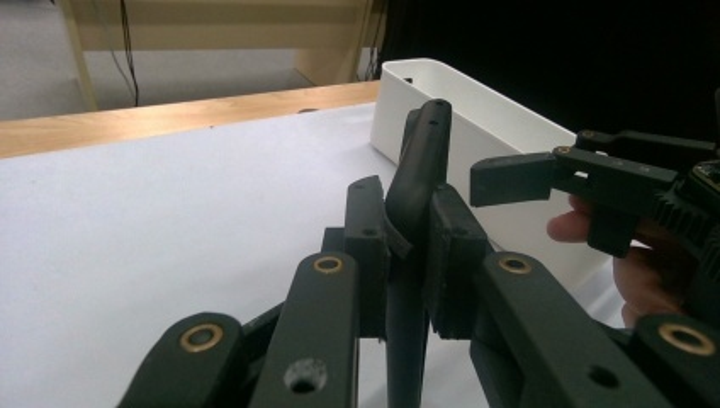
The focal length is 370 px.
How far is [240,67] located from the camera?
2.043 m

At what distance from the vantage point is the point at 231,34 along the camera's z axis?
1.394 m

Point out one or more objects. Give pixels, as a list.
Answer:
- case [420,182]

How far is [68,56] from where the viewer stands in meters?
1.738

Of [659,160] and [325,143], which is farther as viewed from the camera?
[325,143]

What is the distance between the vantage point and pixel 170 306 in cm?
23.6

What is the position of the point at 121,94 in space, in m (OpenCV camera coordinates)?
(-0.916, -0.422, 1.405)

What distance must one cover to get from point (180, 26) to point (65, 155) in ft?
3.851

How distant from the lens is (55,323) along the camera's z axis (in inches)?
8.41

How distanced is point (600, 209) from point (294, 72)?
215.6cm

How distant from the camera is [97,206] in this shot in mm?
286

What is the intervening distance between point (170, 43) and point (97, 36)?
213mm

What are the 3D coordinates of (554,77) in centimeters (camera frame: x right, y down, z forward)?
(50.8, -33.1, 95.6)

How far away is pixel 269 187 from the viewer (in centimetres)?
34.3

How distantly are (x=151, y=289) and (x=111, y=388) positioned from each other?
0.063m

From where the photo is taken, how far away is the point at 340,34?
165.9cm

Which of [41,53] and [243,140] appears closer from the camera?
[243,140]

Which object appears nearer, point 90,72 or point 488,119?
point 488,119
